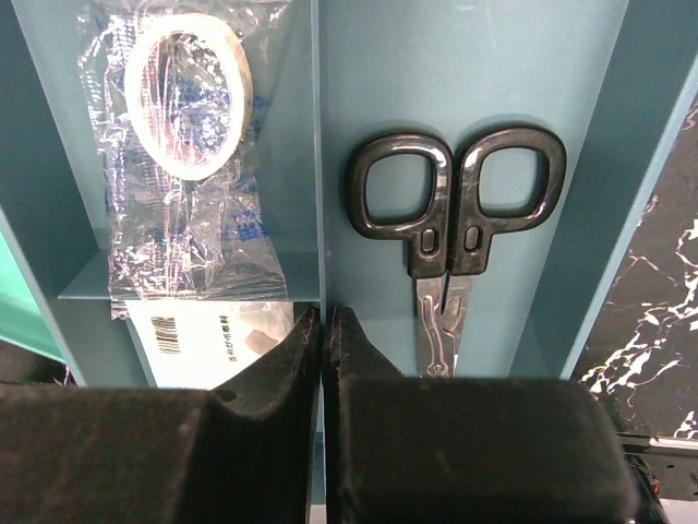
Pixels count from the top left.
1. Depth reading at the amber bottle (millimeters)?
There isn't an amber bottle in this view.
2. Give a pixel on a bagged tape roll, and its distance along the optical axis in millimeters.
187,104, 112 millimeters
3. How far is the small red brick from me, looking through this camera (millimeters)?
This image doesn't seem to have a small red brick in it.
